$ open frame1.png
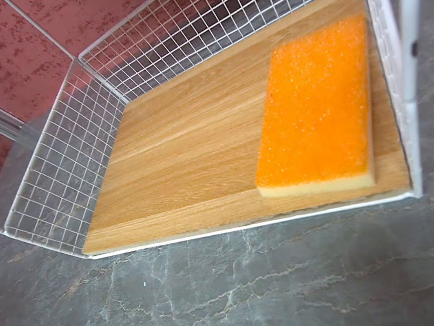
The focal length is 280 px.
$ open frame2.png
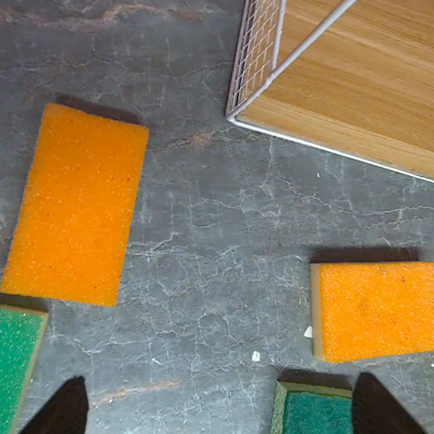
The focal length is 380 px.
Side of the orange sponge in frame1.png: right.
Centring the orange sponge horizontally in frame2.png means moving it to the right.
